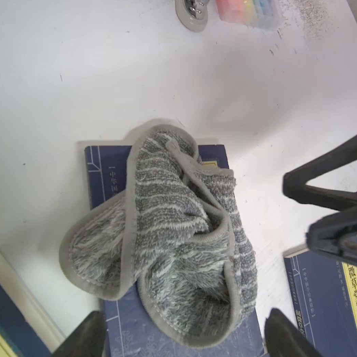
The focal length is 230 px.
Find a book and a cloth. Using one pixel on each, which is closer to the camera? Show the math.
Book: at (164, 355), depth: about 17.3 cm
Cloth: at (171, 237), depth: about 14.5 cm
Compare the depths: 14.5 < 17.3
Closer to the camera: cloth
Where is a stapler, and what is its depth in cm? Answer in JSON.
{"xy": [191, 6], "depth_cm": 24.2}
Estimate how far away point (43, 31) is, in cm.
17.5
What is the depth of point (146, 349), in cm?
16.9
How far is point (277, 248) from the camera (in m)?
0.251
